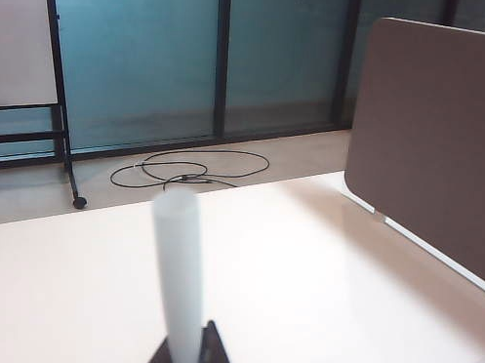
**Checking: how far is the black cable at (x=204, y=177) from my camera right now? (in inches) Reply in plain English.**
The black cable at (x=204, y=177) appears at a camera distance of 99.1 inches.

